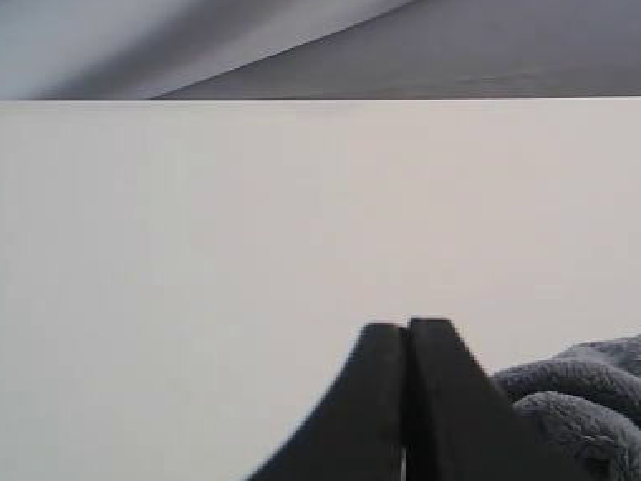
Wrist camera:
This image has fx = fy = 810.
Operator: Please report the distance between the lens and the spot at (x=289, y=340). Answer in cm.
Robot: Approx. 43.4 centimeters.
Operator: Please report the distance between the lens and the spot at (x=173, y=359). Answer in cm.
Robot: Approx. 43.1 centimeters.
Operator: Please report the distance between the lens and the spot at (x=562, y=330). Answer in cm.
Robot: Approx. 42.4 centimeters.
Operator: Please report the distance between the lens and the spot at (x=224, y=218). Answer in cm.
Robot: Approx. 54.3 centimeters.
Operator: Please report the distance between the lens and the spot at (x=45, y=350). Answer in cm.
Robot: Approx. 44.5 centimeters.
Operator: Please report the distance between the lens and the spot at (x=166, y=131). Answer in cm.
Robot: Approx. 65.4 centimeters.
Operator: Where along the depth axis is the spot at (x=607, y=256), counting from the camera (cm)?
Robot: Approx. 47.5 centimeters.
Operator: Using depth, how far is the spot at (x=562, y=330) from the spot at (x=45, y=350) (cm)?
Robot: Approx. 26.9 centimeters.
